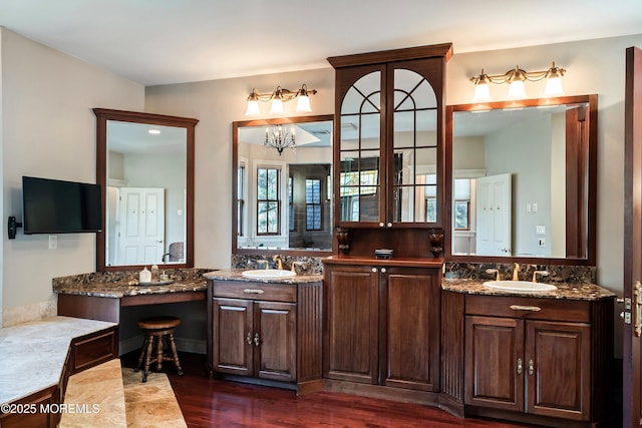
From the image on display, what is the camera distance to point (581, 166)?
302 centimetres

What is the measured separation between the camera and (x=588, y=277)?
9.79 feet

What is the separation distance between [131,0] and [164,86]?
163 cm

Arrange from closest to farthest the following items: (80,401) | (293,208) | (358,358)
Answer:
(80,401)
(358,358)
(293,208)

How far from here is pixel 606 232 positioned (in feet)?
9.71

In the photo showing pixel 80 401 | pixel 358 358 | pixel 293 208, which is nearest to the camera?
pixel 80 401

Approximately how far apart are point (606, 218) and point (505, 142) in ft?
2.90

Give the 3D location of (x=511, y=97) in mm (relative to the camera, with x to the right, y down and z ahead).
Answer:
(1453, -890, 3148)

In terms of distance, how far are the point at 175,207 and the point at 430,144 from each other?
7.84 feet

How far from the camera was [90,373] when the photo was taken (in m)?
2.85

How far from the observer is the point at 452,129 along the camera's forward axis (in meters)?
3.29

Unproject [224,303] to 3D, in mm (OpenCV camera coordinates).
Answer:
(-791, 730, 3367)

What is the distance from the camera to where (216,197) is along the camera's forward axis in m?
3.95

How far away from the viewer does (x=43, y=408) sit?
183 centimetres

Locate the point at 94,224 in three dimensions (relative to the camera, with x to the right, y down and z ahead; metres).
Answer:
(-1.91, 0.08, 3.47)

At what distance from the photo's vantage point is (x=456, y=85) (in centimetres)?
329

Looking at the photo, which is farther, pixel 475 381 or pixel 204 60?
pixel 204 60

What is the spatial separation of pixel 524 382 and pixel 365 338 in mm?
1081

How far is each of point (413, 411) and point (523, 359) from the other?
0.82m

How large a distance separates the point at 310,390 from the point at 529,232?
2067mm

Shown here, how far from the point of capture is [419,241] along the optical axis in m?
3.36

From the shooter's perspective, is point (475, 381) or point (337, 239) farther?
point (337, 239)

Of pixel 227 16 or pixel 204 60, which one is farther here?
pixel 204 60
